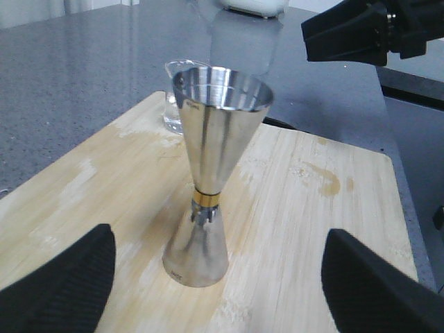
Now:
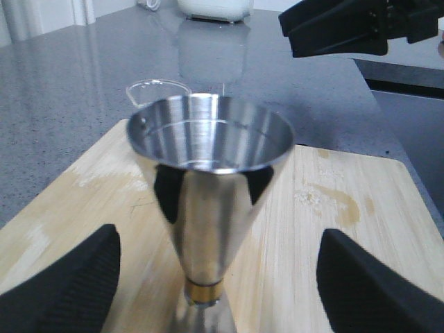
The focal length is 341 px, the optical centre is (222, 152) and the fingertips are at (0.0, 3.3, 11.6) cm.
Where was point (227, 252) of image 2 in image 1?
[223, 168]
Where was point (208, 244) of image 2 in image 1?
[212, 159]
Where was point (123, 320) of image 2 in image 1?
[145, 228]
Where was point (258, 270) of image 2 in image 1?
[249, 213]
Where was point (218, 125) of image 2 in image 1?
[228, 90]
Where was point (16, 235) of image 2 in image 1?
[72, 163]
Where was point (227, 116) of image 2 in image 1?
[234, 84]
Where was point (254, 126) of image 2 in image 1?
[250, 92]
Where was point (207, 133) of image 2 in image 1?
[220, 95]
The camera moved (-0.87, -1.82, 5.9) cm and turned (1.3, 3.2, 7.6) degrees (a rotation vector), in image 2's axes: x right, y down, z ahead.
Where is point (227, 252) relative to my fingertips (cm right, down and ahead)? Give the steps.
In image 1: (223, 168)
Lens distortion: small
With the camera's turn undone = (223, 168) rotated by (-1.3, -3.2, -7.6) degrees = (207, 177)
Shift in y = 177 − 252 = -75 px
Pixels from centre = 177 − 152 = 25 px
Depth = (focal length × move down − pixels from centre × move ahead) ÷ shift = (341 × (-1.82) − 25 × 5.9) ÷ (-75) = (-620.62 − 147.5) ÷ (-75) = -768.12 ÷ (-75) = 10.2 cm
Right of the camera = (x − centre x) × depth ÷ focal length = (227 − 222) × 10.2 ÷ 341 = 0.1 cm
Down from the camera = (y − centre y) × depth ÷ focal length = (252 − 152) × 10.2 ÷ 341 = 3.0 cm
Offset = (right, down, depth) − fingertips = (0.1, 3.0, 10.2) − (0.0, 3.3, 11.6) = (0.1, -0.3, -1.4) cm
If I closed now, would that point be between the fingertips? yes
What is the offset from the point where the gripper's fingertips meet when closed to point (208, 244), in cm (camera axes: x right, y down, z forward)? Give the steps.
In image 1: (212, 159)
Lens distortion: small
With the camera's turn undone = (212, 159) rotated by (-1.3, -3.2, -7.6) degrees = (194, 169)
Shift in y = 169 − 244 = -75 px
Pixels from centre = 169 − 152 = 17 px
Depth = (focal length × move down − pixels from centre × move ahead) ÷ shift = (341 × (-1.82) − 17 × 5.9) ÷ (-75) = (-620.62 − 100.3) ÷ (-75) = -720.92 ÷ (-75) = 9.6 cm
Right of the camera = (x − centre x) × depth ÷ focal length = (208 − 222) × 9.6 ÷ 341 = -0.4 cm
Down from the camera = (y − centre y) × depth ÷ focal length = (244 − 152) × 9.6 ÷ 341 = 2.6 cm
Offset = (right, down, depth) − fingertips = (-0.4, 2.6, 9.6) − (0.0, 3.3, 11.6) = (-0.4, -0.7, -2.0) cm
If I closed now, would that point be between the fingertips? maybe
